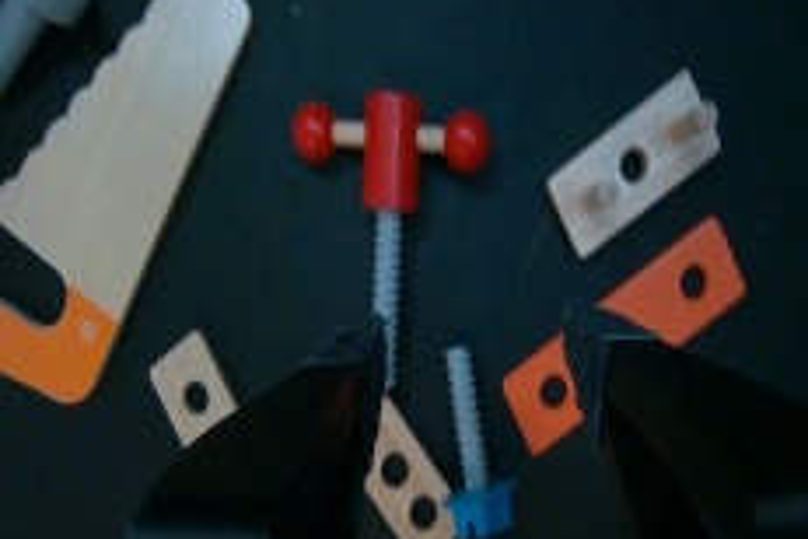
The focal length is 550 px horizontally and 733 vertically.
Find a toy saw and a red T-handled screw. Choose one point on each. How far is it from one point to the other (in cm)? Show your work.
Toy saw: pixel (124, 138), depth ≈ 24.4 cm
Red T-handled screw: pixel (386, 145), depth ≈ 22.7 cm
Difference across the image ≈ 12.0 cm
Depth difference = 24.4 − 22.7 = 1.7 cm
Straight-line distance = √(difference across the image² + depth difference²) = √(12.0² + 1.7²) = 12.1 cm
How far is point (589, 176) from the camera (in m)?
0.24
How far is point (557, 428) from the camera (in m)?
0.24
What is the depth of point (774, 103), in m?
0.24
